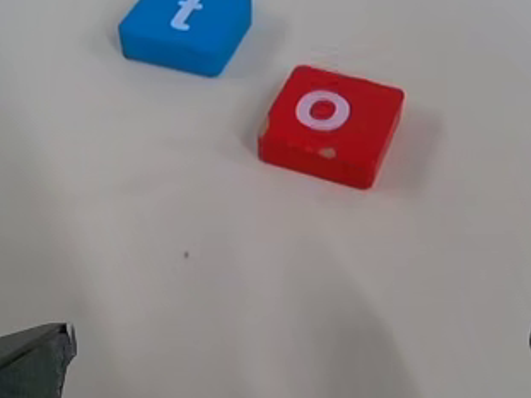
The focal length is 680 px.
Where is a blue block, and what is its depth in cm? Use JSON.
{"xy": [186, 26], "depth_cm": 19.6}
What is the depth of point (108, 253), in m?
0.16
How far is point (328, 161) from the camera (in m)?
0.17
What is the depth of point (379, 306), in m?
0.15
